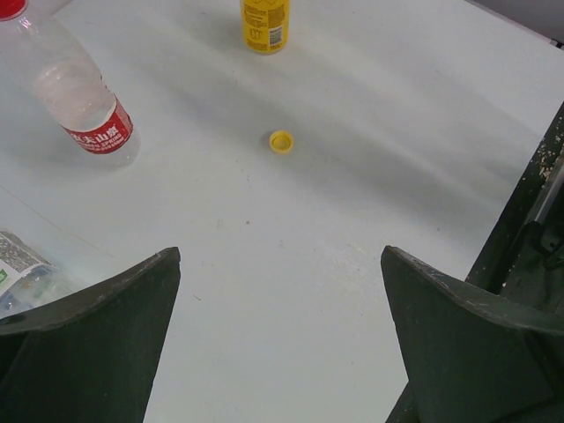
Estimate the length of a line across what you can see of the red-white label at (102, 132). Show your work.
Physical size: about 6.2 cm
Opposite edges: (80, 145), (129, 117)
Size in the image = sqrt((129 - 80)^2 + (145 - 117)^2) = 56 px
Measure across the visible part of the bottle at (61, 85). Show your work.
Physical size: about 6.2 cm
Opposite edges: (43, 103), (90, 58)
Size in the image = sqrt((90 - 43)^2 + (103 - 58)^2) = 65 px
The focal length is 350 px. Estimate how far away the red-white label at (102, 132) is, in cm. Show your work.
Depth = focal length * physical size / size in the image = 350 * 6.2 / 56 = 38.8 cm
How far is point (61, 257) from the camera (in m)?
0.398
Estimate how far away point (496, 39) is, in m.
0.543
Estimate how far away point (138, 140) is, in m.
0.445
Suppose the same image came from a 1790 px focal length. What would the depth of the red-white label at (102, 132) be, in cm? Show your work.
Depth = focal length * physical size / size in the image = 1790 * 6.2 / 56 = 198.2 cm
